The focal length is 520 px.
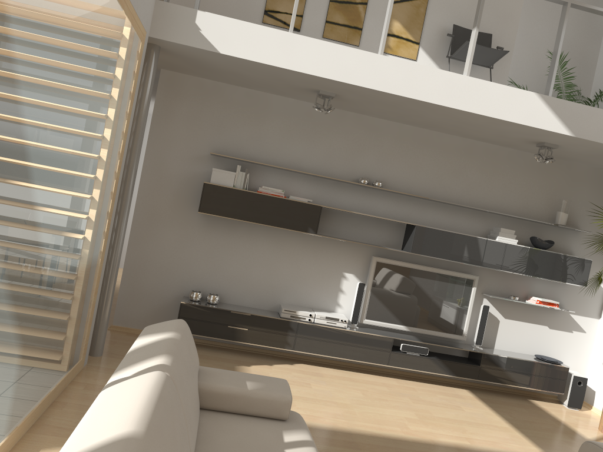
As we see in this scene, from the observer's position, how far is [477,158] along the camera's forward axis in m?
5.76

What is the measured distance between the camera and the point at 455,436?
4267mm

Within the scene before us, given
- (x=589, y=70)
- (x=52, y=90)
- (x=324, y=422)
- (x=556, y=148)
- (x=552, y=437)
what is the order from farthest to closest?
(x=589, y=70) → (x=556, y=148) → (x=552, y=437) → (x=324, y=422) → (x=52, y=90)

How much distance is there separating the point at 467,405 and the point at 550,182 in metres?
2.66

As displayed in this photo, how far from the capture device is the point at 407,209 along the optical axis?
569cm

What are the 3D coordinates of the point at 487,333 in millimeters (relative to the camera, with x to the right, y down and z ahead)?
(2101, 1218, 5886)

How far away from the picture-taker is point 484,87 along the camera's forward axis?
4583 millimetres

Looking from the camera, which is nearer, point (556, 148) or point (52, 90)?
point (52, 90)

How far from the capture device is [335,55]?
4.40 m

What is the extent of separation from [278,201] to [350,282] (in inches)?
48.0

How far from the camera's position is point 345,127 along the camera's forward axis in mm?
5551

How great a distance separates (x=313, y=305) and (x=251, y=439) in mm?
3107

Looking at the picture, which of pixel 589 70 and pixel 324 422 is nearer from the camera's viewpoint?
pixel 324 422

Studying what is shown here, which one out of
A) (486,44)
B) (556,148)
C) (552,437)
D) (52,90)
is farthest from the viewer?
(486,44)

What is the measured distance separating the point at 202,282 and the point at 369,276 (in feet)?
5.78

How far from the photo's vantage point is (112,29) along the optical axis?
125 inches

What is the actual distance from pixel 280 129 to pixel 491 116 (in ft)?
6.84

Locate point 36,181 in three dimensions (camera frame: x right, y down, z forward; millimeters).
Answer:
(-1238, -208, 2442)

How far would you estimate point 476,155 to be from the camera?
576 centimetres

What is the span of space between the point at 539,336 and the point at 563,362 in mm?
450

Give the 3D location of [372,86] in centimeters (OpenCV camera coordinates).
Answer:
(61, -119, 445)

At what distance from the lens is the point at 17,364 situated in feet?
8.71
